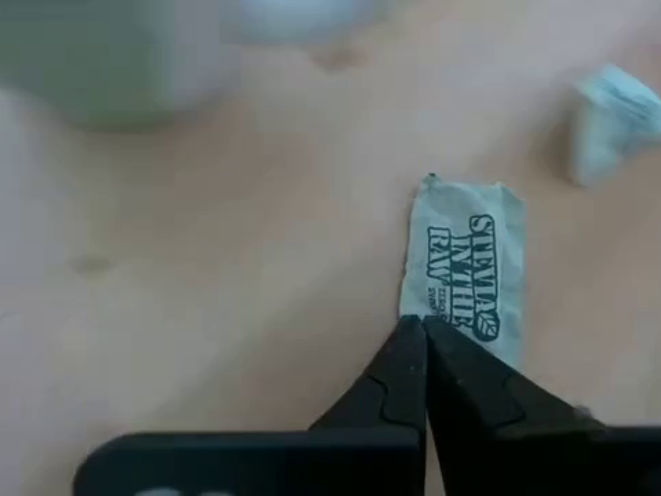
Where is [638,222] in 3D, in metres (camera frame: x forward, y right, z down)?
(0.129, 0.096, -0.008)

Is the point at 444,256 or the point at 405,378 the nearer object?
the point at 405,378

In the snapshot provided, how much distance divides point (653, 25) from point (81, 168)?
0.667ft

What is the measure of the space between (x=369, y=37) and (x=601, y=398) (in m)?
0.125

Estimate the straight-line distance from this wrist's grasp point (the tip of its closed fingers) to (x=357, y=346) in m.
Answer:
0.015

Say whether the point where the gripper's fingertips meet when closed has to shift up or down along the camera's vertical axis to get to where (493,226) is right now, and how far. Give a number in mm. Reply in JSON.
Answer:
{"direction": "up", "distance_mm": 26}

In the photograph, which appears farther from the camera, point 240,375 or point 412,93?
point 412,93

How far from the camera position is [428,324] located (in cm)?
10.0

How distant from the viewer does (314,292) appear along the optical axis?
0.365 ft

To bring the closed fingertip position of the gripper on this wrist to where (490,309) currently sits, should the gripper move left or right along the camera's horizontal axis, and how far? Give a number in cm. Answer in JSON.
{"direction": "right", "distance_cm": 2.0}

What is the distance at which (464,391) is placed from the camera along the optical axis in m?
0.068

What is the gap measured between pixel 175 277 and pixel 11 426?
0.138 ft

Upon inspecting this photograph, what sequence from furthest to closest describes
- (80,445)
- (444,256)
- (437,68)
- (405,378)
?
1. (437,68)
2. (444,256)
3. (80,445)
4. (405,378)

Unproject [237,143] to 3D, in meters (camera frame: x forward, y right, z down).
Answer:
(0.123, -0.024, -0.028)

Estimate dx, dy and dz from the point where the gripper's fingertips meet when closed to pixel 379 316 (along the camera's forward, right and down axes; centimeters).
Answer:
(0.3, -0.9, -0.3)

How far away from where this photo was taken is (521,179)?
129mm

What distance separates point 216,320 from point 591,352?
98 mm

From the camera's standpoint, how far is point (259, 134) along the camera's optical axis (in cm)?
12.5

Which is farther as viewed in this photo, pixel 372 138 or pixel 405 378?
pixel 372 138

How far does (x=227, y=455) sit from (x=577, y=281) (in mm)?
115

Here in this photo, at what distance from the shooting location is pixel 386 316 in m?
0.111

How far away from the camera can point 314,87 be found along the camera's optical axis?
13.2 cm

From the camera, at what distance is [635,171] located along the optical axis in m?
0.136

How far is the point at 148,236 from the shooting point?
0.112m

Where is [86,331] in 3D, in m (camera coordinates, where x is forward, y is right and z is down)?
(0.103, -0.053, 0.018)

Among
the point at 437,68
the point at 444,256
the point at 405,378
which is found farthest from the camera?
the point at 437,68

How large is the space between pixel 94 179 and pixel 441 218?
0.291 feet
